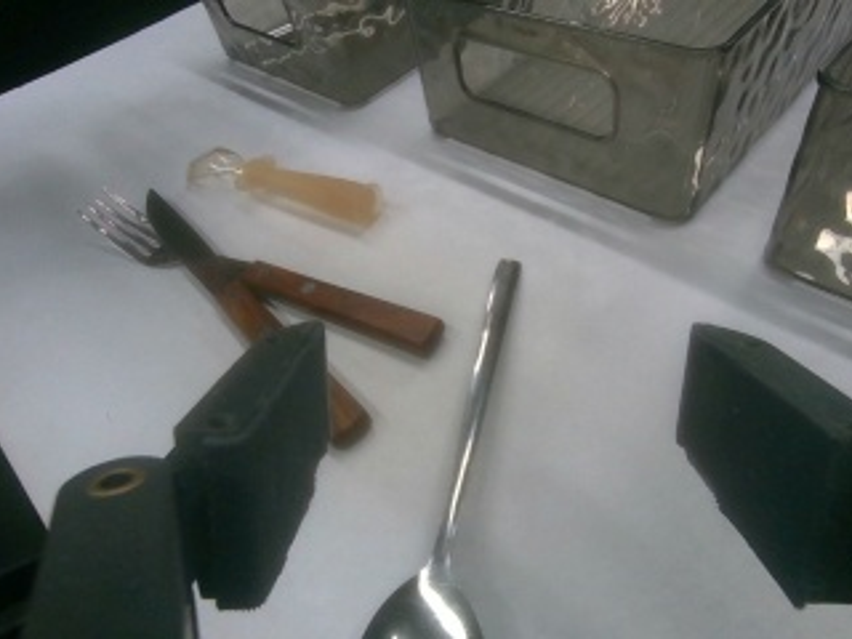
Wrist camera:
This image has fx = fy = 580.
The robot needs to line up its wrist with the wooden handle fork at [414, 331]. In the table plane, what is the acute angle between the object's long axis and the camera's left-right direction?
Around 31 deg
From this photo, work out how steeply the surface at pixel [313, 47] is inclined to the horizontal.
Around 88 deg
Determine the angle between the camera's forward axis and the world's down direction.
Around 41 deg
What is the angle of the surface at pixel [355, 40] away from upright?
Around 1 deg
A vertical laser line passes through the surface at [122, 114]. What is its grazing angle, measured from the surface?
Around 90 deg
